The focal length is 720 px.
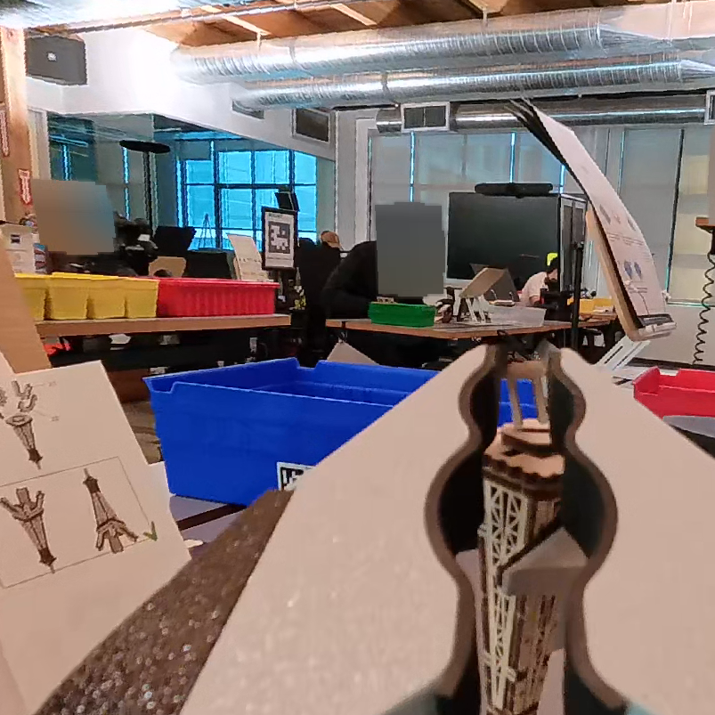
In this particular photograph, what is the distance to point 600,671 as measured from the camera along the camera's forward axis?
0.065 metres

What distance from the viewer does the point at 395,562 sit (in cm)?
8.4

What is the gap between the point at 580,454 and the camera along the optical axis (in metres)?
0.098

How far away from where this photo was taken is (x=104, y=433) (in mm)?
421

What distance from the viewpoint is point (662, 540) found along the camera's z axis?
8.0cm

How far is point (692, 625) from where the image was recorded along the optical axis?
68 millimetres
